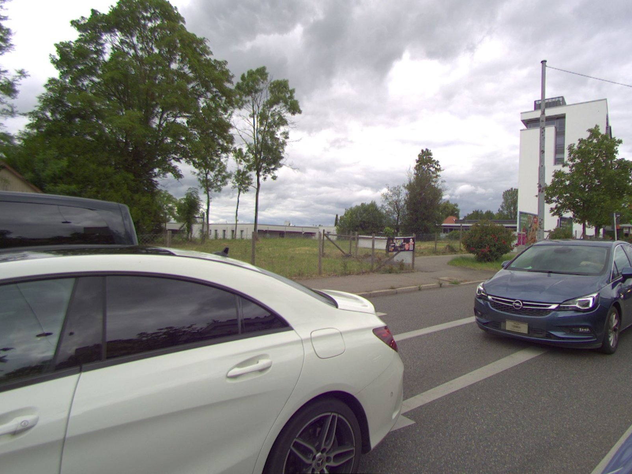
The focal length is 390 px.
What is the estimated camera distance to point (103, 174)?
72.0 feet

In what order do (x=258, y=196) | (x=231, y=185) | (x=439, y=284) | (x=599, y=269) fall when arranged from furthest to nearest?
1. (x=231, y=185)
2. (x=258, y=196)
3. (x=439, y=284)
4. (x=599, y=269)

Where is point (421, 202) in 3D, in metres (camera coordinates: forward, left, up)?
(57.92, -15.89, 4.93)

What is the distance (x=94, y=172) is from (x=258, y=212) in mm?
13875

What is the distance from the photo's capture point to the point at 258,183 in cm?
3338

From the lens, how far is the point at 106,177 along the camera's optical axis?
2312 cm

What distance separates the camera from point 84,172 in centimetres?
2127

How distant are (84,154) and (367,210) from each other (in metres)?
39.0

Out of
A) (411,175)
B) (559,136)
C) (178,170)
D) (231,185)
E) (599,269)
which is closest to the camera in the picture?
(599,269)

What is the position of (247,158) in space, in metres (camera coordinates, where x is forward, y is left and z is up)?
(40.54, 6.98, 7.72)

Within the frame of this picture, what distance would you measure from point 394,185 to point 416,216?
20.0ft

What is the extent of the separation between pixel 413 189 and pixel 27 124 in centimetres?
5022

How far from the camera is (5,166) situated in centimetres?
1949

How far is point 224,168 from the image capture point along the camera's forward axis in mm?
39372

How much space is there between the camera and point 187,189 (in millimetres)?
27870

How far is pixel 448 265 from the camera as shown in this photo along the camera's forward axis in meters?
17.1

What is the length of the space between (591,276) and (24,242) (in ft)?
19.7

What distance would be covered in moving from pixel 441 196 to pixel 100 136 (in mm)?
45781

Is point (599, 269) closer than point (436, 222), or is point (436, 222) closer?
point (599, 269)

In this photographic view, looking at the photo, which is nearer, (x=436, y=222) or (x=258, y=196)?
(x=258, y=196)

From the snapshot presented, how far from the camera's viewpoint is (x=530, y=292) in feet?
16.5

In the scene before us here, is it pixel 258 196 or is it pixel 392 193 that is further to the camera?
pixel 392 193

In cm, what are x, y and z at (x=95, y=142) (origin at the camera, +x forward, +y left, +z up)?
(2474, 1348, 558)
